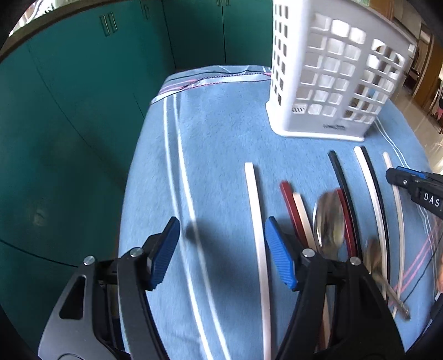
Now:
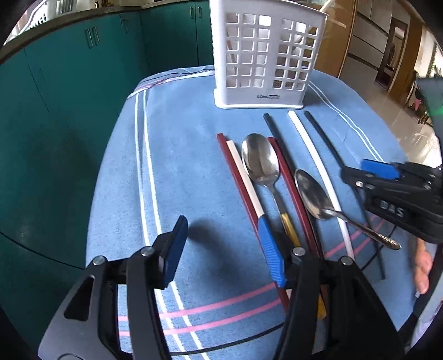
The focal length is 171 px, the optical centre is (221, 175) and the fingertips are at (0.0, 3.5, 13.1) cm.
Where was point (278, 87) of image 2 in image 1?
[347, 117]
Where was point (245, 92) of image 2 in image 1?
[311, 120]
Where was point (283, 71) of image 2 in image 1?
[358, 101]
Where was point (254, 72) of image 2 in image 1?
[328, 97]
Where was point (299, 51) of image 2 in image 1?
[380, 80]
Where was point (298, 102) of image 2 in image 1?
[361, 135]
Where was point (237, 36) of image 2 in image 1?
[320, 49]
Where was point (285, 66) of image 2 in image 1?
[362, 96]
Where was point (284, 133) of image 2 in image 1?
[351, 180]
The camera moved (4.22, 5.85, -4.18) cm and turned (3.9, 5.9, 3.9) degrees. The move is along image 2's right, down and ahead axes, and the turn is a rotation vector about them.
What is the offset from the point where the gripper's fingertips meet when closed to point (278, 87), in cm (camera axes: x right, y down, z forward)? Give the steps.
Match in image 1: (347, 117)
Lens distortion: large, but it has little effect on this depth
Without the rotation = (347, 117) rotated by (-3.9, -5.9, -3.9) degrees = (316, 126)
Shift in y = 126 - 87 = 39 px
Pixels from centre = 126 - 175 = -49 px
Depth = (focal length · move down - pixels from centre · move ahead) / shift = (171 · 5.85 - (-49) · (-4.18)) / 39 = (1000.35 - 204.82) / 39 = 795.53 / 39 = 20.4 cm
Right of the camera ≈ 7.8 cm
Down from the camera ≈ -12.3 cm
From the fingertips = (right, down, depth) - fingertips = (7.8, -12.3, 20.4) - (0.0, 3.5, 13.1) = (7.8, -15.8, 7.3) cm
Would the fingertips close on that exact spot? no
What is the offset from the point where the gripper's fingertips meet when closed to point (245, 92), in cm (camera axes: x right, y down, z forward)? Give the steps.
Match in image 1: (311, 120)
Lens distortion: too large to triangulate
Estimated depth ≈ 20.9 cm
Right of the camera ≈ 3.2 cm
Down from the camera ≈ -11.2 cm
From the fingertips = (right, down, depth) - fingertips = (3.2, -11.2, 20.9) - (0.0, 3.5, 13.1) = (3.2, -14.7, 7.8) cm
Would the fingertips close on that exact spot? no
